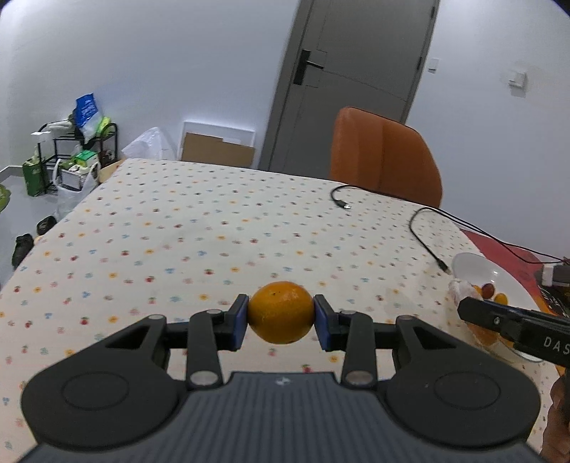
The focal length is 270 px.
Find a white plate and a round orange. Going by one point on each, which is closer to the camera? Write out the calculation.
White plate: pixel (470, 267), depth ≈ 30.8 cm
Round orange: pixel (280, 311), depth ≈ 12.2 cm
Depths: 12.2 < 30.8
Closer: round orange
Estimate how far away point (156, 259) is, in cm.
22.9
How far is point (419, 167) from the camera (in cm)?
68.8
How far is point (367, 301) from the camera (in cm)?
25.0
